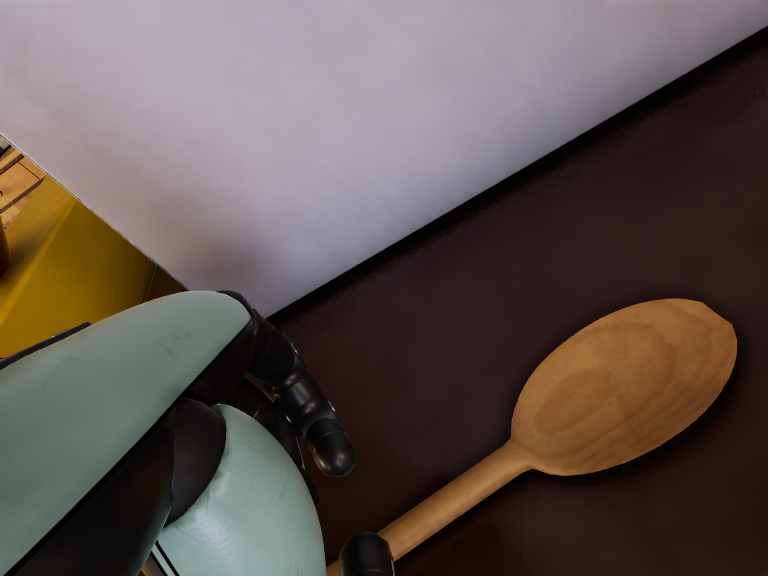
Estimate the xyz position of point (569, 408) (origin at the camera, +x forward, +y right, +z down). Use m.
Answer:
(0.180, 0.068, 0.044)

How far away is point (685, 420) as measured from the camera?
15.7 cm

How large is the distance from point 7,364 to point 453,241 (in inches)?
9.15

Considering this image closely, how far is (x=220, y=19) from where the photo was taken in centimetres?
20.9

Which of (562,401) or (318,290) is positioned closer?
(562,401)

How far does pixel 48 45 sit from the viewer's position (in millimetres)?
205

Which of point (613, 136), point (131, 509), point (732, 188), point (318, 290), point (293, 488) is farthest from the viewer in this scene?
point (318, 290)

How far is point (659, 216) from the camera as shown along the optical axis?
221 mm

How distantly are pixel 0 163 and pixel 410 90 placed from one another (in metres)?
3.297

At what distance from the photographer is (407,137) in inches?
10.12

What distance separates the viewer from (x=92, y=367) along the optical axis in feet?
0.244

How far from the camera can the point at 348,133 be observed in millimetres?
250

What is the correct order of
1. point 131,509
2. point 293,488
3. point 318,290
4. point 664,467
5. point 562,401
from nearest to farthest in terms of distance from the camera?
point 131,509
point 293,488
point 664,467
point 562,401
point 318,290

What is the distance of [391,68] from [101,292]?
1.048 feet

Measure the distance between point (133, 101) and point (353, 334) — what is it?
0.510 ft

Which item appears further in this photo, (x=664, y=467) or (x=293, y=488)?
(x=664, y=467)

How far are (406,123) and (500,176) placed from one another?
2.57 inches

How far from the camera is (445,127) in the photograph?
25.7 cm

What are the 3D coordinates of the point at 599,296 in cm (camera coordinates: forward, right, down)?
(21.1, 9.2, 0.4)

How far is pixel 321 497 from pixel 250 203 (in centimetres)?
15.2

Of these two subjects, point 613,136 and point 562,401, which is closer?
point 562,401

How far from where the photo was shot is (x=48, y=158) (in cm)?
23.3

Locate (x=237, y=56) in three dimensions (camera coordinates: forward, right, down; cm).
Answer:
(21.9, -6.5, -10.2)
